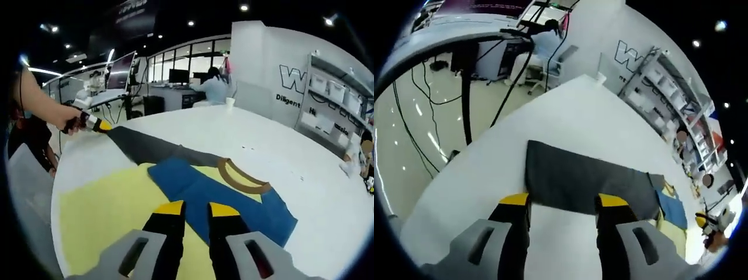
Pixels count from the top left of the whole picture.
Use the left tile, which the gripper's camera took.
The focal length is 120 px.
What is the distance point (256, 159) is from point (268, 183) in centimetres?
10.2

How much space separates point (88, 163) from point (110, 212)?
194 millimetres

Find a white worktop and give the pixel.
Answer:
(303, 175)

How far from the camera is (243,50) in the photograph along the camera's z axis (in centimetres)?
180.1

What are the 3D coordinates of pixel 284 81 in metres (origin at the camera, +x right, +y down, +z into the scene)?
(1.723, -1.235, 1.634)

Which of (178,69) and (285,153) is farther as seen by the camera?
(178,69)

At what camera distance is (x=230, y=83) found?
7.464ft

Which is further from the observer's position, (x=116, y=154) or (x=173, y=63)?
(x=173, y=63)

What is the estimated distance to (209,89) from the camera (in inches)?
75.25

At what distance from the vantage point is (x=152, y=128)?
474mm

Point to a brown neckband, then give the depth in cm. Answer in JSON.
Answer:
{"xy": [242, 180], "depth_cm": 25.3}

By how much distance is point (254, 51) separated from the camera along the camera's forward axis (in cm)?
166.6

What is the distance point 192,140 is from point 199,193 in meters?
0.213

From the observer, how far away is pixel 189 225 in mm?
164

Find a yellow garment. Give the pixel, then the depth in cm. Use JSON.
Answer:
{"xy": [105, 216], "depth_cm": 14.8}

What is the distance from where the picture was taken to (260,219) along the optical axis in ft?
0.548

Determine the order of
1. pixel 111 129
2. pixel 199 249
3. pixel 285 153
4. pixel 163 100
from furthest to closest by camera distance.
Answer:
pixel 163 100
pixel 111 129
pixel 285 153
pixel 199 249

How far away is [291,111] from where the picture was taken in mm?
1737

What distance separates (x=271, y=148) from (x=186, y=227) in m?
0.399

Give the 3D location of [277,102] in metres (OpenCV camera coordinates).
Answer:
(1.622, -0.857, 1.908)
